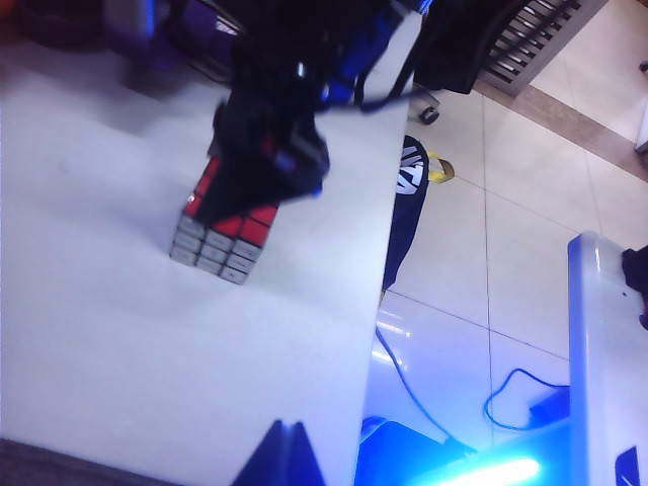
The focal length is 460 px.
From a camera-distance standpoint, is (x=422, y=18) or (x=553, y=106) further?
(x=553, y=106)

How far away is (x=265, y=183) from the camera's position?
10.15 inches

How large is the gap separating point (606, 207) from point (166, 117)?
221.1cm

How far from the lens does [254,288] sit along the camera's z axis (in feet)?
1.17

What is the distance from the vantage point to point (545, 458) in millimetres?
589

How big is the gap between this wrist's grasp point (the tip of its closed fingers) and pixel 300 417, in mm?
242

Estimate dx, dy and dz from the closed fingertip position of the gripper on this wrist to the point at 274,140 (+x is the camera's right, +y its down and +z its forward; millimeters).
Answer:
(-19, -88, 128)

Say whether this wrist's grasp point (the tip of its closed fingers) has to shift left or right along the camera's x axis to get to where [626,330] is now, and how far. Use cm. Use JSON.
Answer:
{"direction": "right", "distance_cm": 33.5}

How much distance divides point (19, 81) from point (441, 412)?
117.4 cm

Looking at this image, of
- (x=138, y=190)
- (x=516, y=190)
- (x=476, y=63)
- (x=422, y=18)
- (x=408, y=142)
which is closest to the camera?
(x=138, y=190)

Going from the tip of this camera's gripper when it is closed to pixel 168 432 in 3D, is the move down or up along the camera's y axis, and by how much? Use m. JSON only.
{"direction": "down", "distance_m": 0.079}

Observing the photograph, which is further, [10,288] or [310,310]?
[310,310]

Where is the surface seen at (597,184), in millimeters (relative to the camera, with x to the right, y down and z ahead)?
(1254, -282, 2187)

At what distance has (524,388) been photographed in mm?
1382

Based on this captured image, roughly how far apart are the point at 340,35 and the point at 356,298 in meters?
0.22

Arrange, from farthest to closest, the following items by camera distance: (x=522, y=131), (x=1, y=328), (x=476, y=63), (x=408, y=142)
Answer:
1. (x=522, y=131)
2. (x=476, y=63)
3. (x=408, y=142)
4. (x=1, y=328)

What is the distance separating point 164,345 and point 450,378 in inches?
44.27

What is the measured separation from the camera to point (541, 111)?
232.8 cm

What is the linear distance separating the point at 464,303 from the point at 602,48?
2675 mm

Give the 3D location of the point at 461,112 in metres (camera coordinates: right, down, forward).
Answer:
(0.565, -0.578, 2.028)

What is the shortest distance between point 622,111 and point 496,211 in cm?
158.0

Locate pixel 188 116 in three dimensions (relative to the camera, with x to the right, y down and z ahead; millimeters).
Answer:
(-130, -115, 417)

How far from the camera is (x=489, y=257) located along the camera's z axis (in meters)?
1.62

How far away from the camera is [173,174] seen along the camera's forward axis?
380mm

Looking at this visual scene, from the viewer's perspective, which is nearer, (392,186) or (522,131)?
(392,186)

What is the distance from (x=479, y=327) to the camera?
143.3 cm

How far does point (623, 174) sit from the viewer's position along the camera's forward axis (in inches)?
92.19
